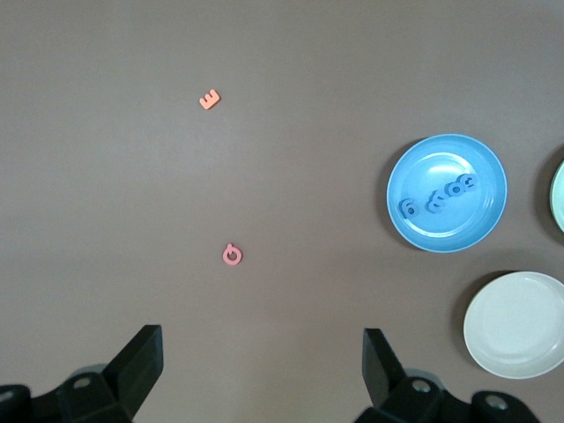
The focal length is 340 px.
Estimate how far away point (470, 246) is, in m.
0.573
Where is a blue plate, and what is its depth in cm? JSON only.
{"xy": [447, 185], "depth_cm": 58.3}
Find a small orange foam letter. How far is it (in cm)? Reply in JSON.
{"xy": [210, 99], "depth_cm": 58.7}
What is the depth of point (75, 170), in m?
0.615
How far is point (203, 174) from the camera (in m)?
0.606
